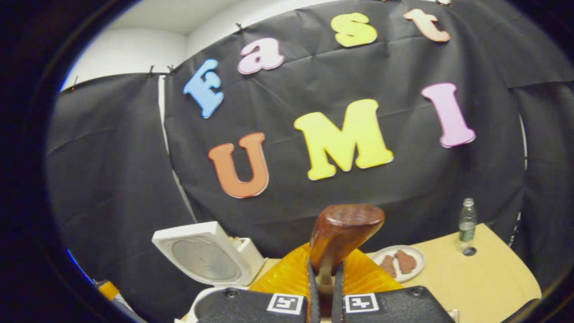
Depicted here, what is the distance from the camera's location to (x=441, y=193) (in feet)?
1.85

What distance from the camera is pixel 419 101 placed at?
1.968 ft

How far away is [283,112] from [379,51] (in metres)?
0.56

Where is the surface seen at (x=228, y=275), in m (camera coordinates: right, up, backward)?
(-0.171, -0.331, -0.393)

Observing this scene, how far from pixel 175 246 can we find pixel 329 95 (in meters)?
0.82

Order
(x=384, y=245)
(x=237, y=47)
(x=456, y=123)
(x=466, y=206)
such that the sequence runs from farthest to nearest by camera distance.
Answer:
1. (x=237, y=47)
2. (x=384, y=245)
3. (x=456, y=123)
4. (x=466, y=206)

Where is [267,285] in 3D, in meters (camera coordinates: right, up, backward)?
(-0.014, -0.073, -0.079)

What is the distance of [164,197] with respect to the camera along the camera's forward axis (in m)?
0.80

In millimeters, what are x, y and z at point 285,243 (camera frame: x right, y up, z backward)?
(-21, -434, -812)

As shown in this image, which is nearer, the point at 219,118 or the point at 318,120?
the point at 318,120

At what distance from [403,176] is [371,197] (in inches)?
6.35

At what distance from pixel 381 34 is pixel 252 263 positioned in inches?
53.24

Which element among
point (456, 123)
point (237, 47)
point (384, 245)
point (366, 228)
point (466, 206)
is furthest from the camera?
point (237, 47)

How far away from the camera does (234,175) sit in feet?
2.81

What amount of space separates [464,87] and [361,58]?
0.51 meters

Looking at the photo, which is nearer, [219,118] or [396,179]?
[396,179]

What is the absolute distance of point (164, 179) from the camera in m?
0.81

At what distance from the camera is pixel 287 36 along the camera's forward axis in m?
0.79

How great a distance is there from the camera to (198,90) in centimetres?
85.3

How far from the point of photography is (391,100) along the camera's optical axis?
2.133 ft

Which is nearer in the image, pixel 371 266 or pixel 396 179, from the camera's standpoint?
pixel 371 266

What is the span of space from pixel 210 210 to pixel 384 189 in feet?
2.68

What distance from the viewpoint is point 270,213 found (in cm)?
82.5
